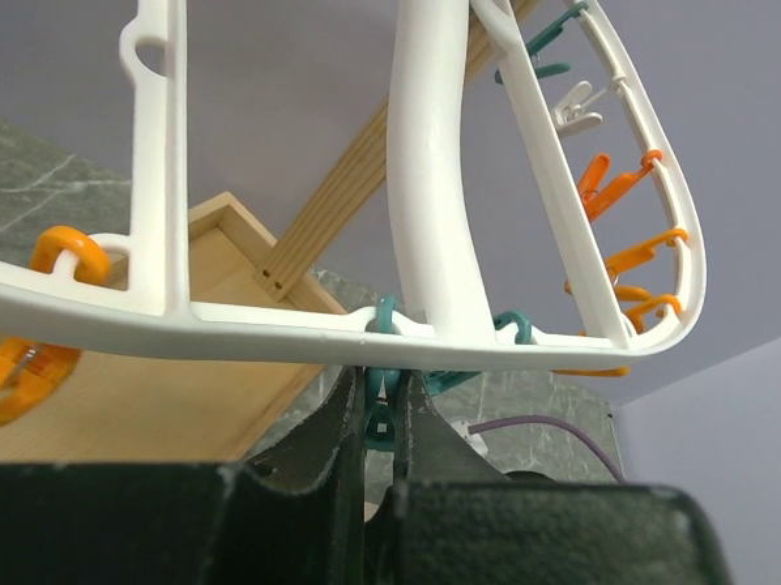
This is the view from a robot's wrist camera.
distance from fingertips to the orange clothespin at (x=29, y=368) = 3.4 in
